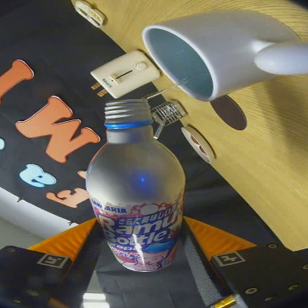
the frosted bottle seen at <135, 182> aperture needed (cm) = 6.1
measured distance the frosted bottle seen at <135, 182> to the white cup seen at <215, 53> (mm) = 91
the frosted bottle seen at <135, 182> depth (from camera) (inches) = 3.9
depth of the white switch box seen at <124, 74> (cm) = 44.3
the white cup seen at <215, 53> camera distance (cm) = 7.4
